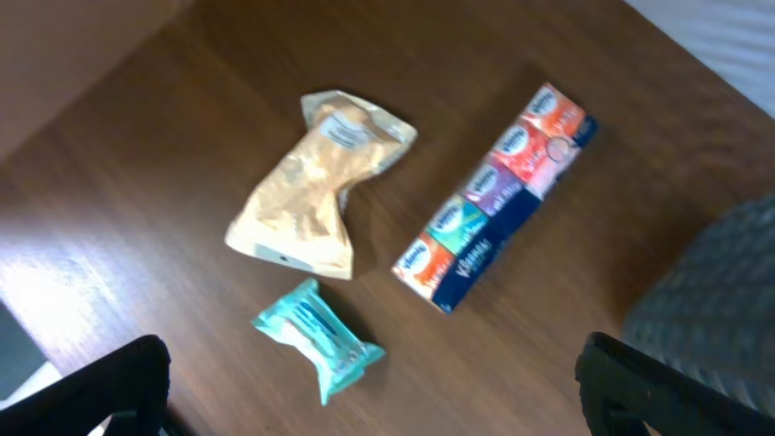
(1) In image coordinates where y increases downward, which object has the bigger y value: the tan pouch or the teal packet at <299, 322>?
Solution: the teal packet
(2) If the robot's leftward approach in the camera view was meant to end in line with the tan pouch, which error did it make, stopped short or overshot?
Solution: stopped short
